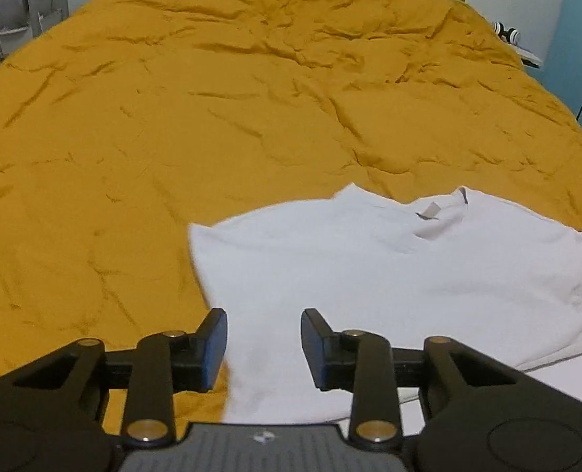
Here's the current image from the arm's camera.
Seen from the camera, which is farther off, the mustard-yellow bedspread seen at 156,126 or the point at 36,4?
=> the point at 36,4
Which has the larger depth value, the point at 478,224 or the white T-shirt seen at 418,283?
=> the point at 478,224
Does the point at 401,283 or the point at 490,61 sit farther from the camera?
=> the point at 490,61
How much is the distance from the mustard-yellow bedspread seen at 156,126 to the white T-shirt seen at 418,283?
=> ~431 millimetres
